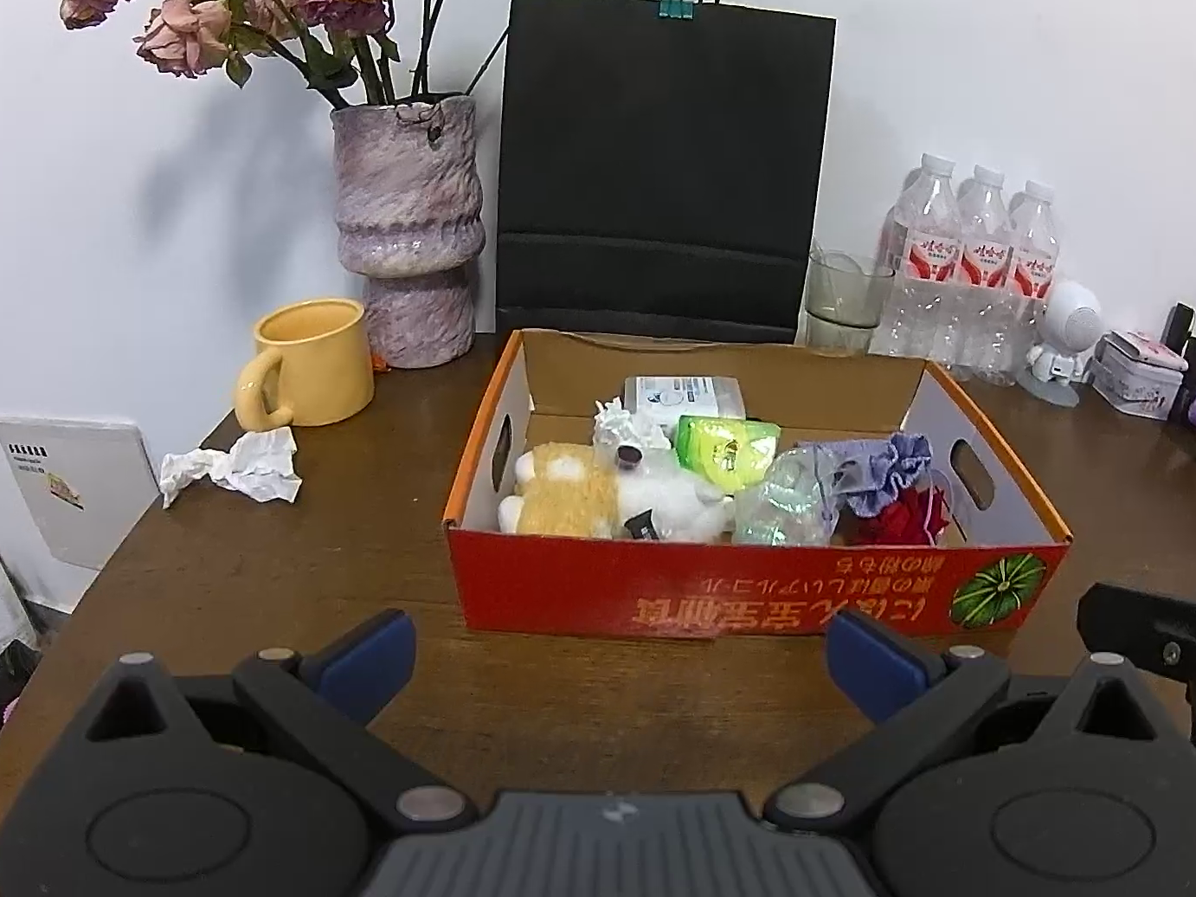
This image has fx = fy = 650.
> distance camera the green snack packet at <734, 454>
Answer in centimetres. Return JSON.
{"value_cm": 40.9}
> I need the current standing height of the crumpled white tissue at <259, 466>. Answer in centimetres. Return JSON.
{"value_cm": 2.7}
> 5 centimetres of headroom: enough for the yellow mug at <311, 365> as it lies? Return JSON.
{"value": false}
